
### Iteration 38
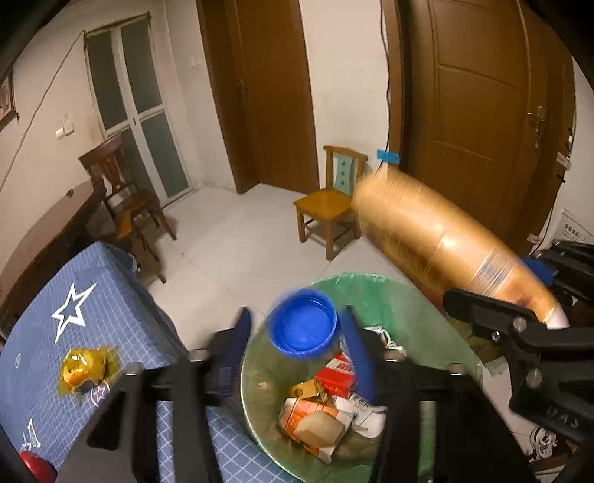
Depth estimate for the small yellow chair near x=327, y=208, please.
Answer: 45.3 inches
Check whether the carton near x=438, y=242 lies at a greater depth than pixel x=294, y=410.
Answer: no

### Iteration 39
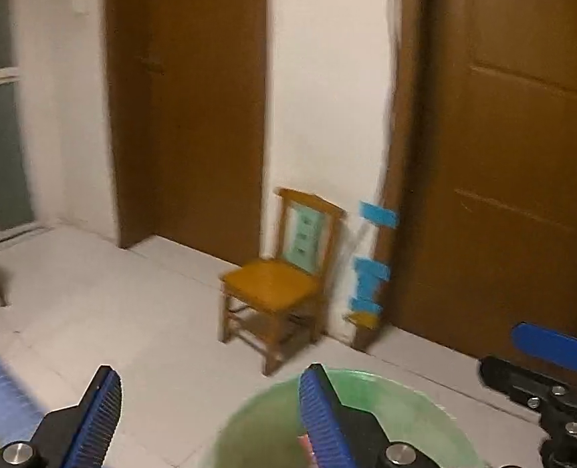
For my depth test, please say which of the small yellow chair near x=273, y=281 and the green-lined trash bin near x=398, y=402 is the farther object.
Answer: the small yellow chair
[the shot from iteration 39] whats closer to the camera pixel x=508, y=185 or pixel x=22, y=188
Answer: pixel x=508, y=185
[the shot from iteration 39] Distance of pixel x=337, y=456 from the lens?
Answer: 3.2 inches
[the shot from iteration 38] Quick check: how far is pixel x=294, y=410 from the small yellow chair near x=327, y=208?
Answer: 40.1 inches
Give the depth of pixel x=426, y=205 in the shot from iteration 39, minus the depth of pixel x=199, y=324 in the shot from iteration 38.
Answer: 14.7 inches
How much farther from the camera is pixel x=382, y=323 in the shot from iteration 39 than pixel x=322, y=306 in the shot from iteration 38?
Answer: 59.5 inches
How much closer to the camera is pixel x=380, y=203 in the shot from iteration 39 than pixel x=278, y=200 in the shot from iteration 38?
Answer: 20.4 inches
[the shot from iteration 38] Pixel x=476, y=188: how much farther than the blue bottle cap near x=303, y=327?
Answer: 32.1 inches
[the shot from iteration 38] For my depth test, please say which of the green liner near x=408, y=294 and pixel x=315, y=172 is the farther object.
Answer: pixel x=315, y=172
